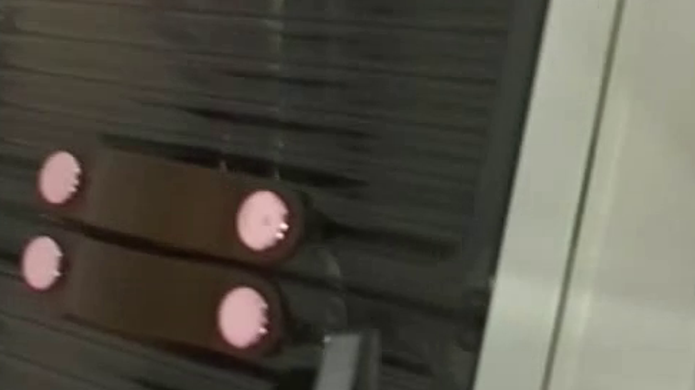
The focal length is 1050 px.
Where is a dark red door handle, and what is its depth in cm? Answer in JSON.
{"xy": [185, 207], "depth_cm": 28.0}
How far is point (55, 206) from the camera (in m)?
0.307
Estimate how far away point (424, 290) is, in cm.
24.6
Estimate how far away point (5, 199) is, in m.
0.324
